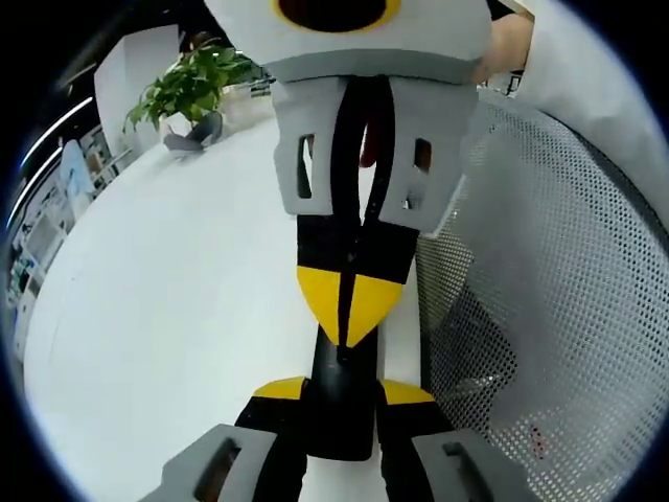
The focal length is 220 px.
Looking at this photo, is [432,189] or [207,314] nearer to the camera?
[432,189]

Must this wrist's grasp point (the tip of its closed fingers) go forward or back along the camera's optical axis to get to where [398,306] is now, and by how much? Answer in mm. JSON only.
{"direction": "forward", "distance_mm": 41}

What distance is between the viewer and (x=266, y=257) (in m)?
0.191

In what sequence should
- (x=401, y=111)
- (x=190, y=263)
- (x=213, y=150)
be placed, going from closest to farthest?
(x=401, y=111) → (x=190, y=263) → (x=213, y=150)

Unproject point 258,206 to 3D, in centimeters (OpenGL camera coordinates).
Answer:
(-10.3, 7.5, -24.0)

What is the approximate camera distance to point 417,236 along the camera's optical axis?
0.092 meters

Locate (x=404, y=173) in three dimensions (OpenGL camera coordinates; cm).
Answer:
(2.3, 3.8, -8.0)

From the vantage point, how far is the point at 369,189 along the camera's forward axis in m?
0.253

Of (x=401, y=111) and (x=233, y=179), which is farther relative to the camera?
(x=233, y=179)

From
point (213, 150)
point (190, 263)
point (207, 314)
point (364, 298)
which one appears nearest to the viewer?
point (364, 298)

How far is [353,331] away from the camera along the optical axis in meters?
0.120

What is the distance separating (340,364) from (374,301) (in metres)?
0.053

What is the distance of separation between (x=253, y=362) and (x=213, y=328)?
0.150ft

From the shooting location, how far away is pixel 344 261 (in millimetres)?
103

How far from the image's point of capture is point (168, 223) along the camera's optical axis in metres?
0.233

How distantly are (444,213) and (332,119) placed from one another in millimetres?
61

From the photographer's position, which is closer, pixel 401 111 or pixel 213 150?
pixel 401 111

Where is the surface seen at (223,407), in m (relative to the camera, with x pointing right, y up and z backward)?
(-0.084, -0.094, -0.112)

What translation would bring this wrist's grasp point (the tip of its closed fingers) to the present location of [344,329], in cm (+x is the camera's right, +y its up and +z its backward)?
(0.2, 1.5, -0.4)

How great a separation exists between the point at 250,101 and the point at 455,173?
0.660m

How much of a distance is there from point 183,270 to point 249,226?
0.087 meters

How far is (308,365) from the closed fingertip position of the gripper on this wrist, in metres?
0.028

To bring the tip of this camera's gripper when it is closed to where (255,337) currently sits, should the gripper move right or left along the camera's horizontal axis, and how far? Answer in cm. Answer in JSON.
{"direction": "left", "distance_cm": 6.3}

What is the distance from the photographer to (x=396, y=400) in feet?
0.275

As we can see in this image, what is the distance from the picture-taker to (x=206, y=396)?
0.377 feet

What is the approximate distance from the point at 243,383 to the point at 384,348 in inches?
4.00

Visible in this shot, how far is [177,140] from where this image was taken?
12.96 inches
